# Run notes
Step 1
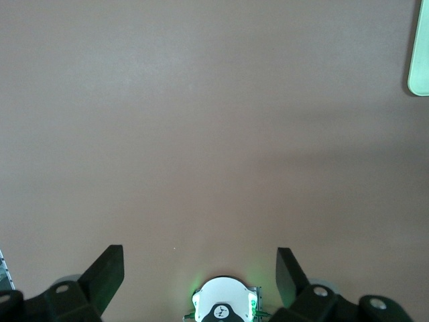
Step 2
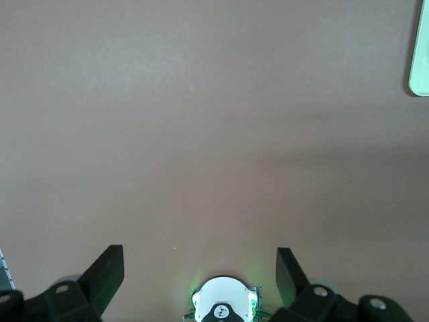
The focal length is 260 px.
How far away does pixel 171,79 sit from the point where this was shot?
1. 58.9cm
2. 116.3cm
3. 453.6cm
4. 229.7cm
1.
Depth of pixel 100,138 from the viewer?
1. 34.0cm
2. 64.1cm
2.
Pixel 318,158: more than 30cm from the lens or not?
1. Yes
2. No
1.
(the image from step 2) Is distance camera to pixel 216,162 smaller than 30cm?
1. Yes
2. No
2.
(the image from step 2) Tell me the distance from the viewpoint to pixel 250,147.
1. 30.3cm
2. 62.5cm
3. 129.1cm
2.
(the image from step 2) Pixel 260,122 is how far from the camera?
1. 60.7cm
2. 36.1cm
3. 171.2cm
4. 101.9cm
1.
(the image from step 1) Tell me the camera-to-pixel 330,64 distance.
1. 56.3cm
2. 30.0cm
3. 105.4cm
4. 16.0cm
1.
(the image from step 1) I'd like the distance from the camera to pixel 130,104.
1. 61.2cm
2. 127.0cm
1.
